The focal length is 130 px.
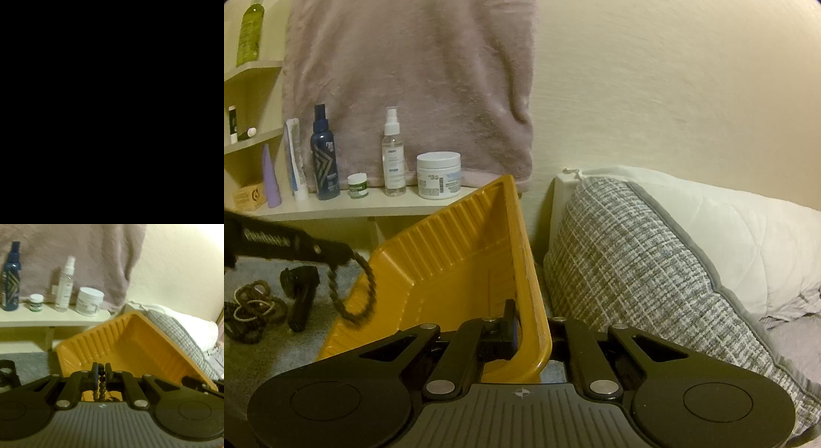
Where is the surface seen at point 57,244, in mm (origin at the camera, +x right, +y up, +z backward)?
(-118, 203, -224)

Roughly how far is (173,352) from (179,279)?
51.9 cm

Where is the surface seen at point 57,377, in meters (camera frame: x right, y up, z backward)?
(-0.039, -0.030, -0.086)

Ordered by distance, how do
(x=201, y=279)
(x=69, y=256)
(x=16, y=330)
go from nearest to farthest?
1. (x=69, y=256)
2. (x=16, y=330)
3. (x=201, y=279)

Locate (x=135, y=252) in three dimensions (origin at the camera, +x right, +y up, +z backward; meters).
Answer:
(0.070, 0.235, -0.320)

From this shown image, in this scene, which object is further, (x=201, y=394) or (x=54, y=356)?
(x=54, y=356)

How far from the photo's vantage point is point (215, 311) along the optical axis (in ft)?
4.324

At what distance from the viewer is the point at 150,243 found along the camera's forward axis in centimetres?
38.0

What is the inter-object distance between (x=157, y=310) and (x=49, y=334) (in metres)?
0.358

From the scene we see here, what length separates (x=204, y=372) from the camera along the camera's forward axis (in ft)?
0.935

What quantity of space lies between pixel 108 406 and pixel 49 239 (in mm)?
315

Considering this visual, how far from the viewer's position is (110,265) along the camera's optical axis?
0.322 meters

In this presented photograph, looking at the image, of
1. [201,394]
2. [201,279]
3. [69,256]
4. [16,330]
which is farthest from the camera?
[201,279]

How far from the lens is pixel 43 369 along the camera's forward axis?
25.6 cm

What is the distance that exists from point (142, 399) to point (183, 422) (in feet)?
0.085

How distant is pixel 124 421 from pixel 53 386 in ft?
0.163

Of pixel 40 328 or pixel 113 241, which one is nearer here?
pixel 113 241

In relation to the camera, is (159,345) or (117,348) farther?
(117,348)

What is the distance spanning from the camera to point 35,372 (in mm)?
240

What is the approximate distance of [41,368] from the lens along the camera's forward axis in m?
0.255

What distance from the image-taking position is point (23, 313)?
238mm

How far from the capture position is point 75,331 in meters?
0.399

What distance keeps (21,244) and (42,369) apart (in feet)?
0.920
